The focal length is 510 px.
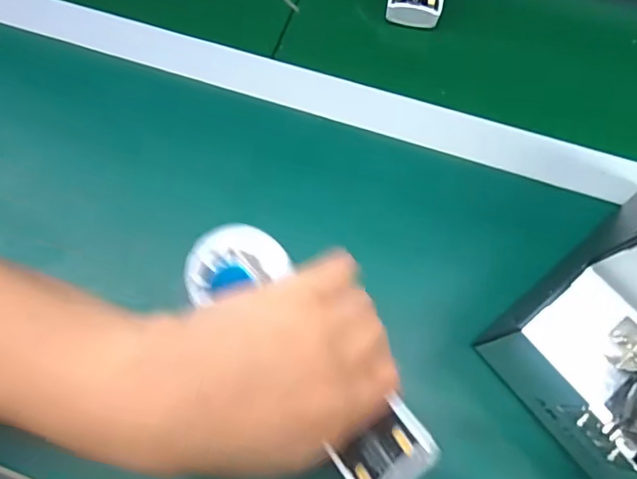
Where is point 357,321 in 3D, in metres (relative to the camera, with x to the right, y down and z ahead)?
(0.019, 0.039, 0.261)

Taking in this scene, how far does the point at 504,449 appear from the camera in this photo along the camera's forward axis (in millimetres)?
339

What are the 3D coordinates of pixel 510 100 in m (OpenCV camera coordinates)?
(0.159, -0.117, 0.427)

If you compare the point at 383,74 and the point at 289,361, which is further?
the point at 383,74

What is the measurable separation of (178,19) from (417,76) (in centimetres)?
27.7

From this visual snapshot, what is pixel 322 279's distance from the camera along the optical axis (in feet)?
0.83

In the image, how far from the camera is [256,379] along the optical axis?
21.8cm

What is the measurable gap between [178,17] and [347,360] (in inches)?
17.48

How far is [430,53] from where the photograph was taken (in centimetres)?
43.3

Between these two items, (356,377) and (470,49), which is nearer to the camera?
(356,377)

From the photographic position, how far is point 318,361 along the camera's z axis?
0.24 meters

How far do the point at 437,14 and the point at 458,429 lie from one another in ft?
1.04

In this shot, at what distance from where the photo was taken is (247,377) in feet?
0.71

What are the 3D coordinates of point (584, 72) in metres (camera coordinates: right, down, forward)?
(0.220, -0.140, 0.427)

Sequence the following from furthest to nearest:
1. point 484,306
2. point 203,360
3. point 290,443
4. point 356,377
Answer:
1. point 484,306
2. point 356,377
3. point 290,443
4. point 203,360

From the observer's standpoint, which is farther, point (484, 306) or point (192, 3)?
point (192, 3)

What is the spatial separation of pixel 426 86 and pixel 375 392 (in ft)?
0.89

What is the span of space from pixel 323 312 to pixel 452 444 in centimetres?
16.1

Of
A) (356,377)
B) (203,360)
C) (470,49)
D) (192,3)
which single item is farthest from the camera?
(192,3)

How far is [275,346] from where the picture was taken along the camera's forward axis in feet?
0.74

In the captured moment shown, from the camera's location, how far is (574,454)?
0.33 metres

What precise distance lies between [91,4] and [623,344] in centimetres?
53.8

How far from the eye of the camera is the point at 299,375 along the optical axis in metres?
0.23
